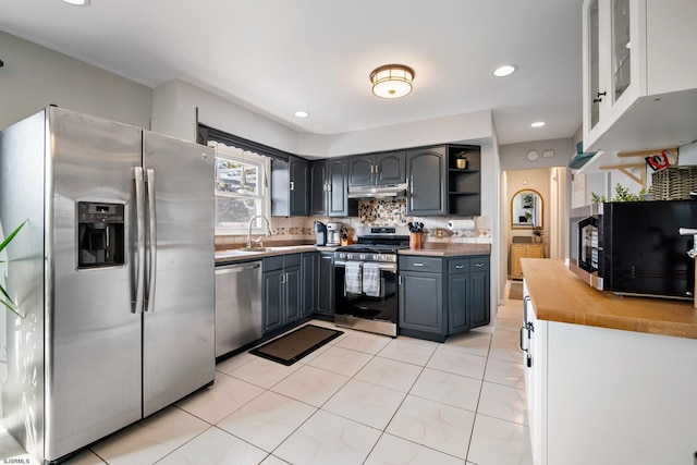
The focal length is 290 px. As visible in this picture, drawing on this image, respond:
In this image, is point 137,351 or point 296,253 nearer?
point 137,351

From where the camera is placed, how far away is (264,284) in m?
2.91

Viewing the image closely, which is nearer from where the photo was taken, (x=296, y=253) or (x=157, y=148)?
(x=157, y=148)

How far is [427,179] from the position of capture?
338cm

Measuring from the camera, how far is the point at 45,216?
1395mm

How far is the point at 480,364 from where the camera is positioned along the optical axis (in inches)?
98.3

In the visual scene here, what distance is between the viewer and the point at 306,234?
4.44 m

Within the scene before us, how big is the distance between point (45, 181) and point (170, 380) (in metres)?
1.30

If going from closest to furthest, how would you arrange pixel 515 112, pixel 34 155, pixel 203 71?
pixel 34 155, pixel 203 71, pixel 515 112

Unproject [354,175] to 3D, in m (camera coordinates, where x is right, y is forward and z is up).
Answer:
(0.08, 3.80, 0.73)

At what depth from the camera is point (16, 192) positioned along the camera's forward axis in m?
1.53

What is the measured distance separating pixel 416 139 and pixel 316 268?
192 centimetres

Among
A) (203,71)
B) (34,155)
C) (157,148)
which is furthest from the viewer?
(203,71)

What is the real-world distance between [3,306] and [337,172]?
10.3 feet

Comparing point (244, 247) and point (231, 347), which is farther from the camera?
point (244, 247)

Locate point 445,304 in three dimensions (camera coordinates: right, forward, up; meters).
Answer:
(0.97, 2.94, -0.72)

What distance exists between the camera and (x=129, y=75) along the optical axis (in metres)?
2.41

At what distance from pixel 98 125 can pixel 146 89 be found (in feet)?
4.39

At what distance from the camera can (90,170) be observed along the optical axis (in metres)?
1.51

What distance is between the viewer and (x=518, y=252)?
6398 millimetres

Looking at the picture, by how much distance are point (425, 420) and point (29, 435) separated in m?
2.09

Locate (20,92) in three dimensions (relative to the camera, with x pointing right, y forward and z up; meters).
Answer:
(-2.10, 1.89, 0.90)

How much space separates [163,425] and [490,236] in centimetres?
332
